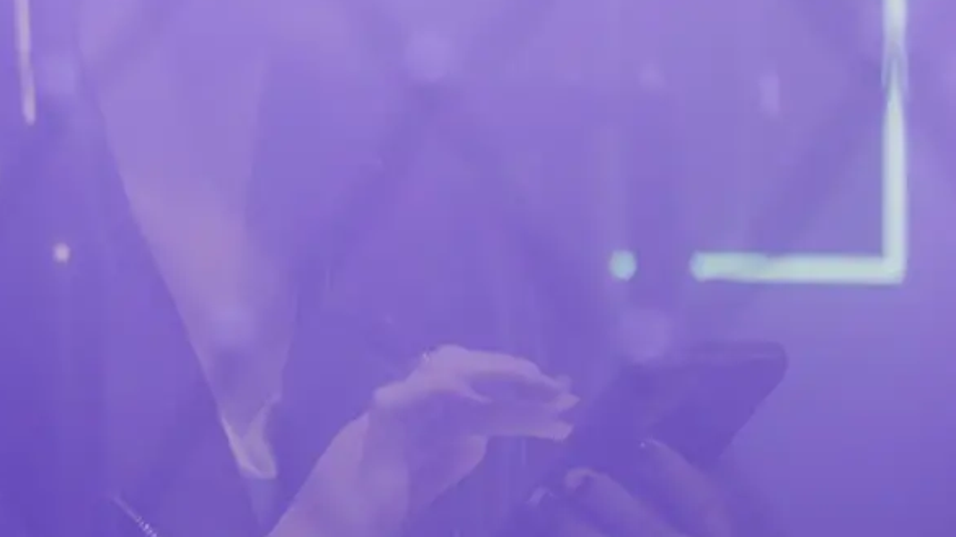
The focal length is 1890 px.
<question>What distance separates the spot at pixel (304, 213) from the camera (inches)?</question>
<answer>27.4 in</answer>
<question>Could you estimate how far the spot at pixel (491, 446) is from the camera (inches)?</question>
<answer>26.4 in</answer>
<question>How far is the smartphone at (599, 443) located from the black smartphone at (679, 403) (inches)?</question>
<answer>1.2 in</answer>
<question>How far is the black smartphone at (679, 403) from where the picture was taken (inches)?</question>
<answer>25.4 in</answer>
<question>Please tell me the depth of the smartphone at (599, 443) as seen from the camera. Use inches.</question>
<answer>25.7 in</answer>
